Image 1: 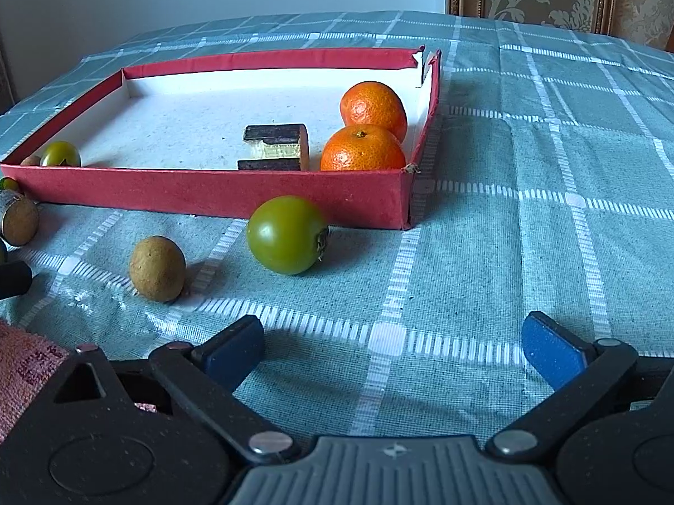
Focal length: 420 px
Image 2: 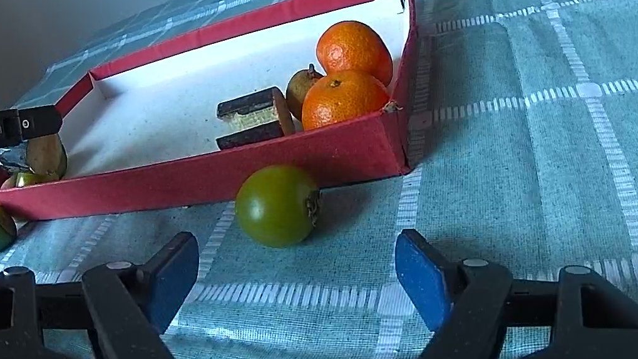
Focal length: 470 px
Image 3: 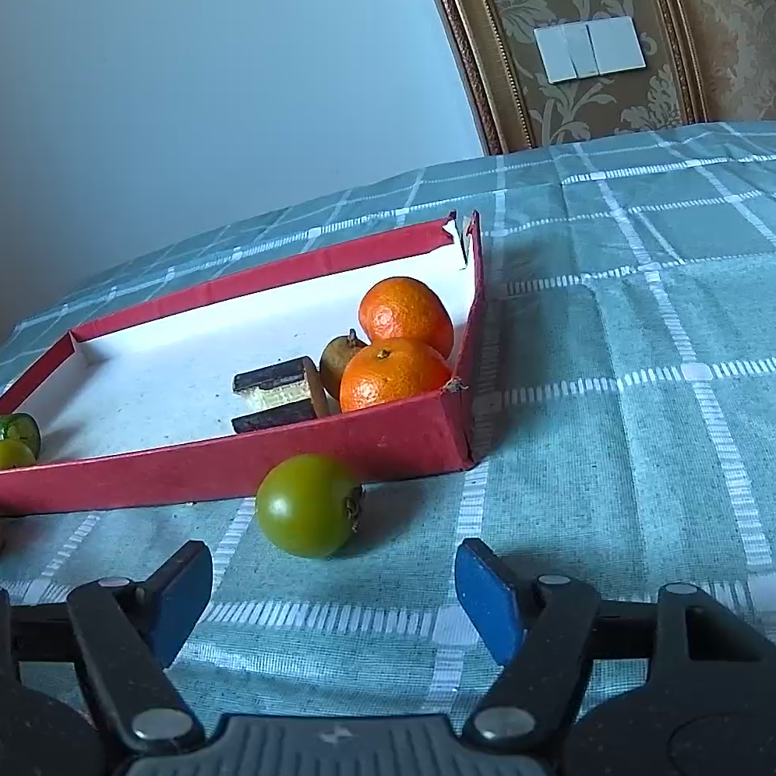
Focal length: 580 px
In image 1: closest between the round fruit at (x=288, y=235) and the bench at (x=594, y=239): round fruit
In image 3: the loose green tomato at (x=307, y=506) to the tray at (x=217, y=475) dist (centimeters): 6.2
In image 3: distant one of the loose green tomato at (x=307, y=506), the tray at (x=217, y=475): tray
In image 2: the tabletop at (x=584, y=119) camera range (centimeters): 18.2
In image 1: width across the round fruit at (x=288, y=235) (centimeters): 3.4
